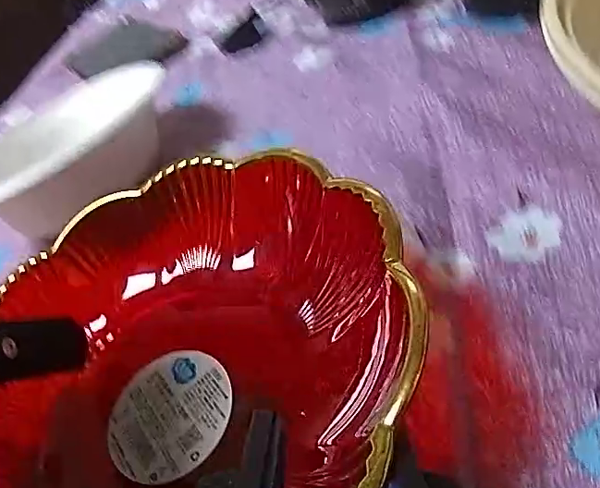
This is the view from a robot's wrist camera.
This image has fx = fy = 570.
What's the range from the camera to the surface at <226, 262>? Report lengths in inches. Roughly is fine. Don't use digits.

seven inches

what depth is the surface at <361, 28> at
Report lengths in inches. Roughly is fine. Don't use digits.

thirteen inches

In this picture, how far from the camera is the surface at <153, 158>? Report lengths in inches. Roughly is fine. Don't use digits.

eleven inches

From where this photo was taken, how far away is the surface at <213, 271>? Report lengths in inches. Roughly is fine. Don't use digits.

seven inches

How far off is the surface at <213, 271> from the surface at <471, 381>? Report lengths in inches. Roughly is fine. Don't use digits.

four inches

